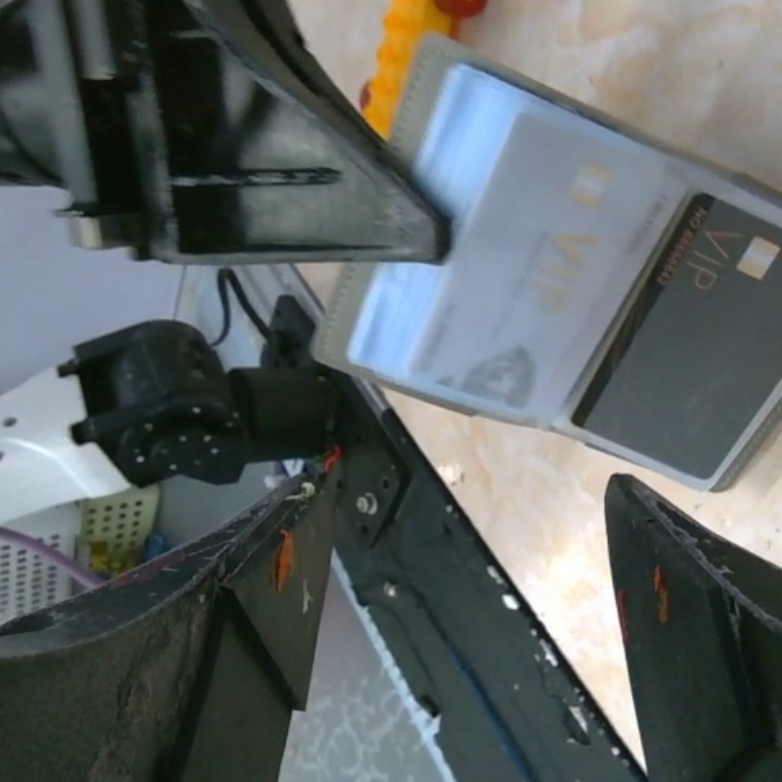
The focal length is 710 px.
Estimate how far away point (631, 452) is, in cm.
23.6
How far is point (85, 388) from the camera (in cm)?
37.7
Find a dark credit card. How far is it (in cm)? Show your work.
Position in the image: (743, 285)
Edge pixels: (653, 458), (776, 227)
Size in the image = sqrt((776 - 653)**2 + (458 - 227)**2) = 262 px
Physical size ~ 8.2 cm
Distance from the camera = focal length * physical size / size in the image = 710 * 8.2 / 262 = 22.2 cm
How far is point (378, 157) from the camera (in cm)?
19.7
